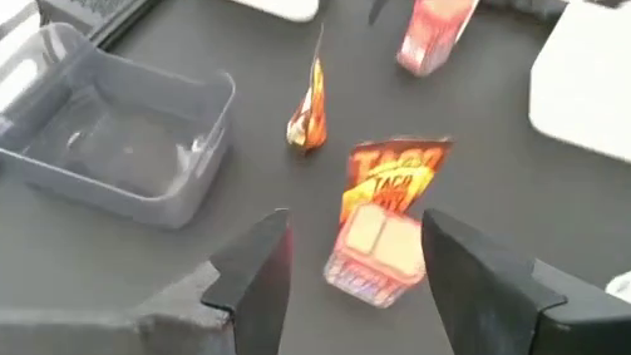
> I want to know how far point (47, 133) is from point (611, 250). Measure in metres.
0.585 metres
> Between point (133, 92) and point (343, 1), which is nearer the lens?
point (133, 92)
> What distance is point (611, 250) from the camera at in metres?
0.416 metres
